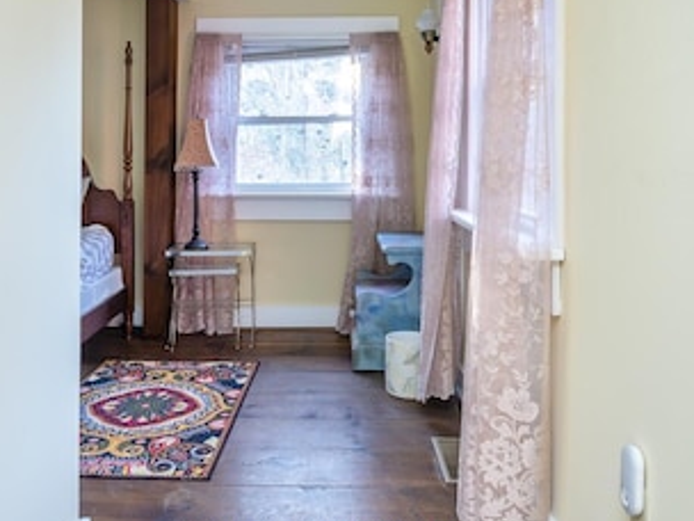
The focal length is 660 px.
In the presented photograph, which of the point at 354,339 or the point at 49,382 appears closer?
the point at 49,382

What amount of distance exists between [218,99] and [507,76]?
8.21 ft

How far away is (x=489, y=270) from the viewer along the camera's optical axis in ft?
5.98

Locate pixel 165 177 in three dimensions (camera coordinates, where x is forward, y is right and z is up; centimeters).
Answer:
(387, -112, 51)

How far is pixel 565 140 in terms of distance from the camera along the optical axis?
1680mm

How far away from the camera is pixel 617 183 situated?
1.42 m

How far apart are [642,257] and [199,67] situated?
3.16 meters

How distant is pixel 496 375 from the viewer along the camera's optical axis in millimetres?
1796

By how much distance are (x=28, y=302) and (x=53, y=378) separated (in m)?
0.24

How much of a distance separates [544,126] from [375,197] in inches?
91.4

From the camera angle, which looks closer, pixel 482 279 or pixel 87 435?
pixel 482 279

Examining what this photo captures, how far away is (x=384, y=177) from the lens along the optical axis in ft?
13.1

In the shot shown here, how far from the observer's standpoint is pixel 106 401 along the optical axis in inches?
113

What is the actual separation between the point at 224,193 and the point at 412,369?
1636 millimetres

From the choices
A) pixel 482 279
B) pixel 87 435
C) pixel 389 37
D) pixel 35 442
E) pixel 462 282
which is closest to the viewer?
pixel 35 442

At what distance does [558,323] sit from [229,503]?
1129 mm

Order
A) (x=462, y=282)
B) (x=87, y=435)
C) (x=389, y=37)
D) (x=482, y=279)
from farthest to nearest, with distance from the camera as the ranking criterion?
(x=389, y=37)
(x=462, y=282)
(x=87, y=435)
(x=482, y=279)

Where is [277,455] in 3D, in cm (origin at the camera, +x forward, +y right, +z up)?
(246, -27, -70)

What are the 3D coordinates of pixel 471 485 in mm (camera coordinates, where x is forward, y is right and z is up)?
(1884, 311, -586)

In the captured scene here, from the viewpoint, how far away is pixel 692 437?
117cm

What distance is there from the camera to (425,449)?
2.62 metres

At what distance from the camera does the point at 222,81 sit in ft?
12.8

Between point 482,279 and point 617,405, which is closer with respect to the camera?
point 617,405
